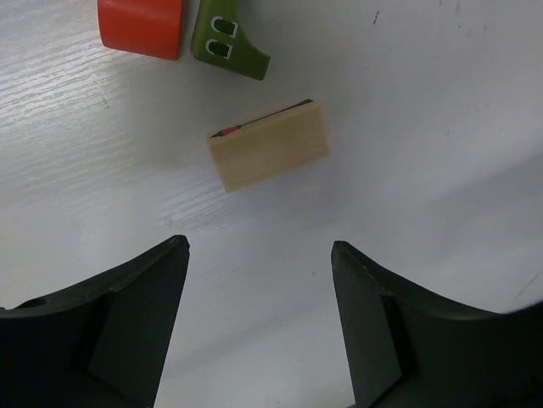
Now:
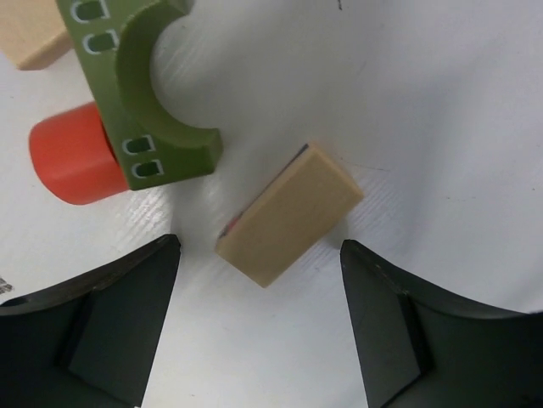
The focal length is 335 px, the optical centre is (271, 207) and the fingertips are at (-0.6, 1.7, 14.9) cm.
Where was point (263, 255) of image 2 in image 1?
[242, 165]
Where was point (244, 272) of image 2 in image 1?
[220, 172]
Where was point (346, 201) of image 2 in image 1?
[318, 151]
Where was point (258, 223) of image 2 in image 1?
[253, 138]
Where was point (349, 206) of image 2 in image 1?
[318, 156]
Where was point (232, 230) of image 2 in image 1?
[227, 135]
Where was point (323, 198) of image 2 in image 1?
[306, 142]
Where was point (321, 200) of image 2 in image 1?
[304, 142]
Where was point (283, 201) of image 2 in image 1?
[280, 130]
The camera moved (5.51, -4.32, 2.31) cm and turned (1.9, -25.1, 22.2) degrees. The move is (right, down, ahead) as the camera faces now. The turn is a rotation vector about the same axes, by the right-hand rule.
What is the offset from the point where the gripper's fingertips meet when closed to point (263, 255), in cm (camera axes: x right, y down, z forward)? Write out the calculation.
In image 1: (242, 165)
Lens distortion: small
With the camera's turn undone = (242, 165) rotated by (-1.9, 25.1, -22.2) degrees = (377, 160)
Disparity in x = 377 - 263 = 114 px
Pixels from centre = 377 - 271 = 106 px
Depth = (focal length × move right - pixels from centre × move ahead) / disparity = (335 × 5.51 - 106 × 2.31) / 114 = (1845.85 - 244.86) / 114 = 1600.99 / 114 = 14.0 cm
Right of the camera = (x - centre x) × depth / focal length = (263 - 271) × 14.0 / 335 = -0.3 cm
Down from the camera = (y - centre y) × depth / focal length = (255 - 207) × 14.0 / 335 = 2.0 cm
Offset = (right, down, depth) - fingertips = (-0.3, 2.0, 14.0) - (-0.6, 1.7, 14.9) = (0.3, 0.3, -0.9) cm
Would closing now pinch that exact spot? yes
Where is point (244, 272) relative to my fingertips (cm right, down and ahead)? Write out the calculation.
In image 1: (220, 172)
Lens distortion: small
With the camera's turn undone = (220, 172) rotated by (-1.9, 25.1, -22.2) degrees = (358, 176)
Disparity in x = 358 - 244 = 114 px
Pixels from centre = 358 - 271 = 87 px
Depth = (focal length × move right - pixels from centre × move ahead) / disparity = (335 × 5.51 - 87 × 2.31) / 114 = (1845.85 - 200.97) / 114 = 1644.88 / 114 = 14.4 cm
Right of the camera = (x - centre x) × depth / focal length = (244 - 271) × 14.4 / 335 = -1.2 cm
Down from the camera = (y - centre y) × depth / focal length = (272 - 207) × 14.4 / 335 = 2.8 cm
Offset = (right, down, depth) - fingertips = (-1.2, 2.8, 14.4) - (-0.6, 1.7, 14.9) = (-0.6, 1.1, -0.5) cm
Would closing now pinch that exact spot? yes
